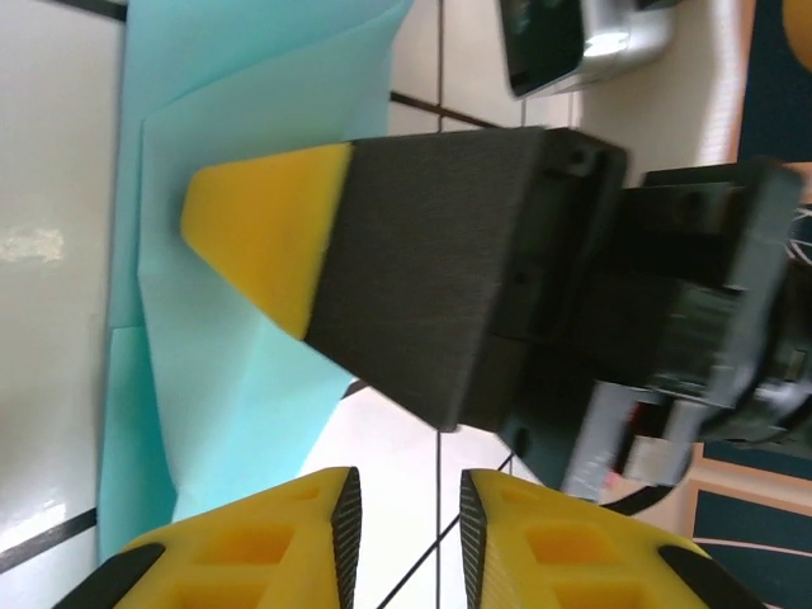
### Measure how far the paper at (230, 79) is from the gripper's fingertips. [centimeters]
approx 10.3 centimeters

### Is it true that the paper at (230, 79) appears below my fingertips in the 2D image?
no

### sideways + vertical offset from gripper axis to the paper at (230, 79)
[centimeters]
left by 4.4 centimeters; up by 6.8 centimeters

